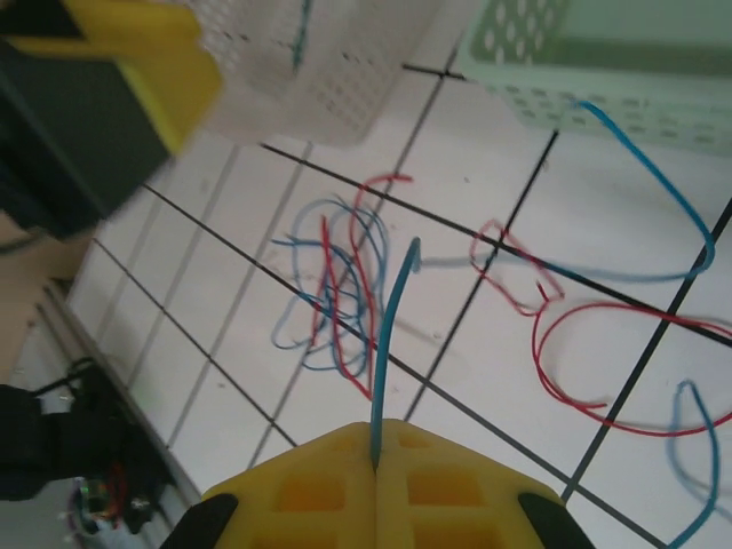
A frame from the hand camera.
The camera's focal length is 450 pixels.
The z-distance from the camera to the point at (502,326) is 27.3 cm.
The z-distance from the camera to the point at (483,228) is 29.2 cm.
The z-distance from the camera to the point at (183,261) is 47.3 cm.
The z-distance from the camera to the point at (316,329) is 35.3 cm.
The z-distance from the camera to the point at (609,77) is 18.5 cm.
